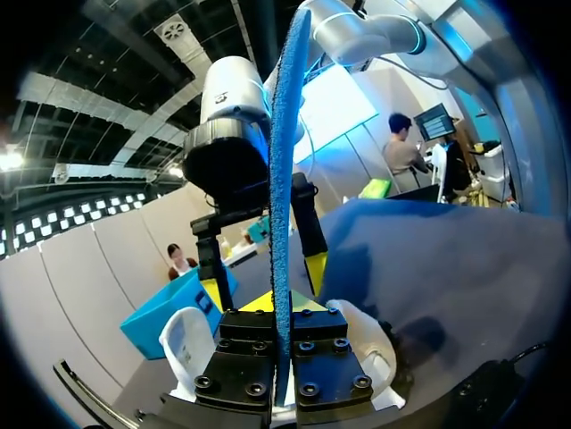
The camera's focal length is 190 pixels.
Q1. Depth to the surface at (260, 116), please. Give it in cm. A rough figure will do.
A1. Depth: 20 cm.

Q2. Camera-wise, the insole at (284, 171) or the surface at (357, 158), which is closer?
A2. the insole at (284, 171)

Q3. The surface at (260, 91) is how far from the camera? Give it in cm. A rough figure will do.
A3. Estimated at 21 cm.

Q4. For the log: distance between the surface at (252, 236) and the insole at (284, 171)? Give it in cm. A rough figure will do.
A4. roughly 169 cm

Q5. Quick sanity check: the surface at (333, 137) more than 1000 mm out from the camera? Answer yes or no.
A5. Yes.

